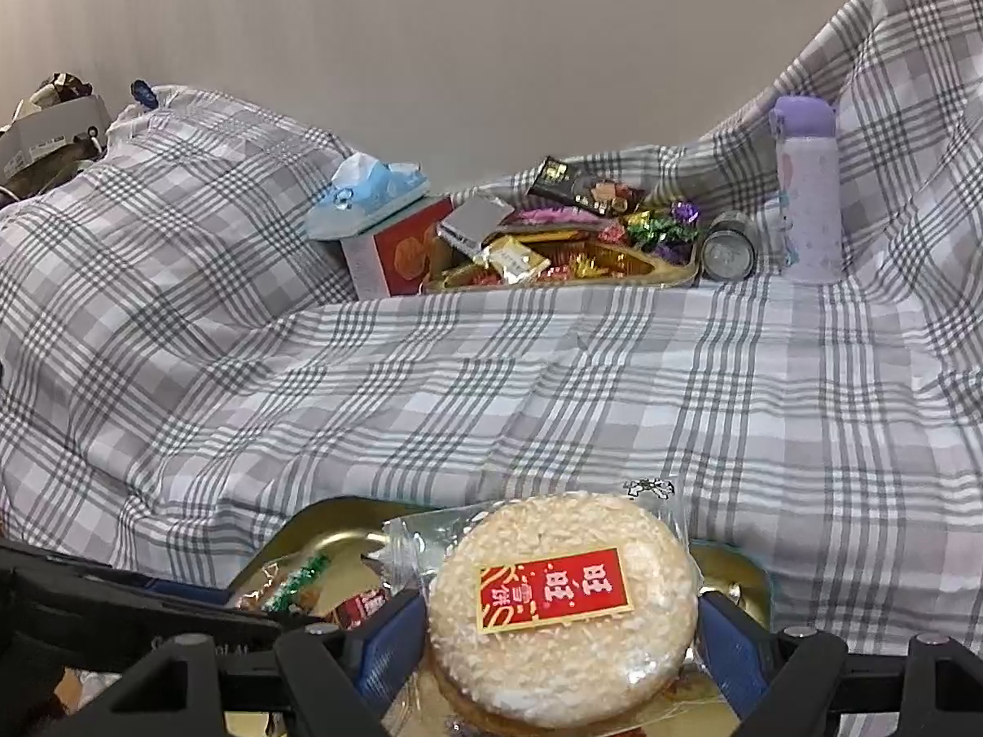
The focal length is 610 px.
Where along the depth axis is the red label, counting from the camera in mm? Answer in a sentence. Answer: The depth is 132 mm.
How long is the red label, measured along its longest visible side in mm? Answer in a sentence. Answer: I'd say 33 mm.
